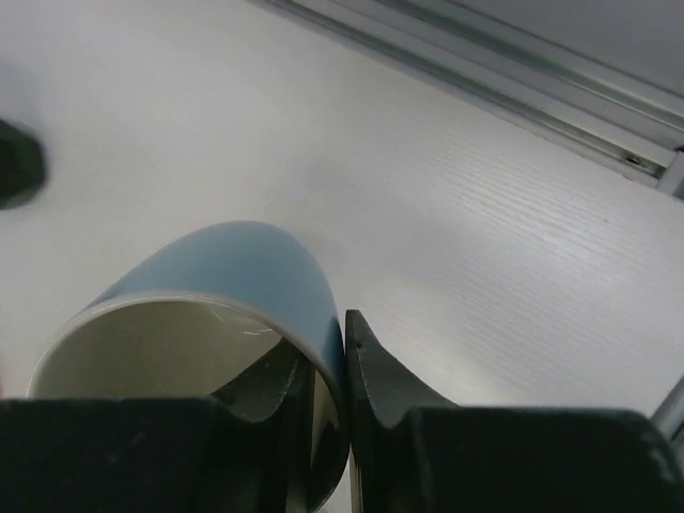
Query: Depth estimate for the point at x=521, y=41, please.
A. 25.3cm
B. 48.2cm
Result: A.
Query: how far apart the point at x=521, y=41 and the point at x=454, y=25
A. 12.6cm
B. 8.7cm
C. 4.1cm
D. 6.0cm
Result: C.
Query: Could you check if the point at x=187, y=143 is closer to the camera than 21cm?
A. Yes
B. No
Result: B.
